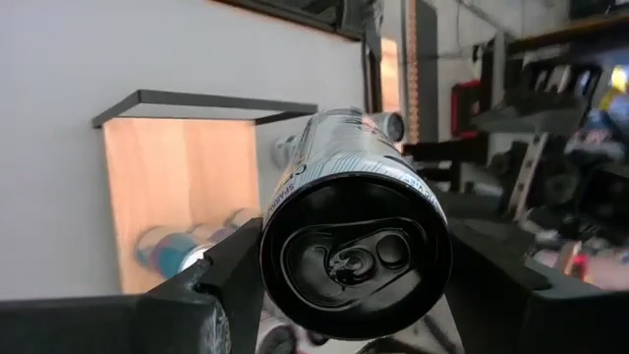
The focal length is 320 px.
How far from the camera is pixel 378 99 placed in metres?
0.761

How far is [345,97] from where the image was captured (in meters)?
0.686

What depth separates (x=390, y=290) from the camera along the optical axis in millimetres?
89

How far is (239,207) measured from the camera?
1.504 ft

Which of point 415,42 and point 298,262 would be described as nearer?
point 298,262

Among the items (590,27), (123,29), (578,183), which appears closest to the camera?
(578,183)

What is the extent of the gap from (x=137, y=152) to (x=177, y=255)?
141 millimetres

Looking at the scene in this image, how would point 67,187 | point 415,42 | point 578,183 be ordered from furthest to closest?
point 415,42
point 67,187
point 578,183

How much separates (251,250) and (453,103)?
3339mm

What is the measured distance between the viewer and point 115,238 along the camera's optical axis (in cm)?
37.9

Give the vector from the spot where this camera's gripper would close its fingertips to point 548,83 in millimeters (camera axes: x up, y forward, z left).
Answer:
(95, 139, -173)

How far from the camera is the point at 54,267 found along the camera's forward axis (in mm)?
334

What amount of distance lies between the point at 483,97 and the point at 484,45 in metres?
0.205

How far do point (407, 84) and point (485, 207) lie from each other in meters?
2.383

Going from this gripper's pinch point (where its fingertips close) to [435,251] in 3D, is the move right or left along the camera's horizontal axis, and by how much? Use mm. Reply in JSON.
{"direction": "right", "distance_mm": 21}

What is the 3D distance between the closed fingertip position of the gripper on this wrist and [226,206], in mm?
361

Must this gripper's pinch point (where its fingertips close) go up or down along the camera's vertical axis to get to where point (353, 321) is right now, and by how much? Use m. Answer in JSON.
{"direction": "down", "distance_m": 0.021}

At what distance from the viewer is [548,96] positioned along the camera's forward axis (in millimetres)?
244

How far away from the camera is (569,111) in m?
0.231

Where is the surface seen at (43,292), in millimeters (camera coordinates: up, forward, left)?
(-117, 328, 285)

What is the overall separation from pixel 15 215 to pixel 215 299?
37.7 cm

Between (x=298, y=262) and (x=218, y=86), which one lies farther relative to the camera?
(x=218, y=86)

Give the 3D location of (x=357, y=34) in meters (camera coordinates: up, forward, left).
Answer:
(0.318, 0.695, -0.088)

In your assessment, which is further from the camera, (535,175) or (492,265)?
(535,175)

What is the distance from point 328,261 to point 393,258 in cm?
1.8

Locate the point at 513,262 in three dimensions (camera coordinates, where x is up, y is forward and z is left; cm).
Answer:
(-1.9, 7.2, -4.5)

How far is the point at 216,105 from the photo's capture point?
0.957ft
